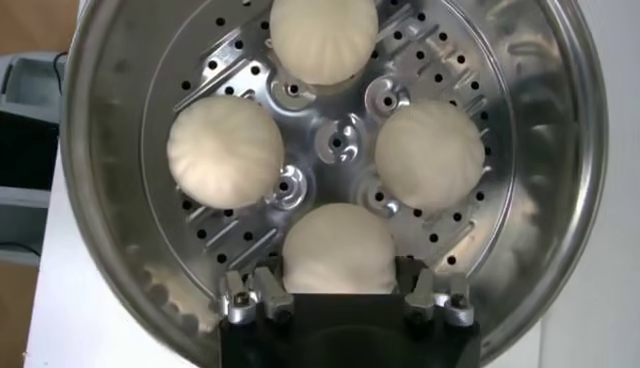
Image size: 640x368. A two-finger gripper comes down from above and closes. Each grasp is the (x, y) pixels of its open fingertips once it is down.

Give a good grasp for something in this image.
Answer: [[196, 211], [263, 97]]

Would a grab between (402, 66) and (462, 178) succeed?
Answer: No

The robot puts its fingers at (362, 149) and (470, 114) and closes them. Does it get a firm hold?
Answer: Yes

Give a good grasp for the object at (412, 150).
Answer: [[402, 97], [445, 218]]

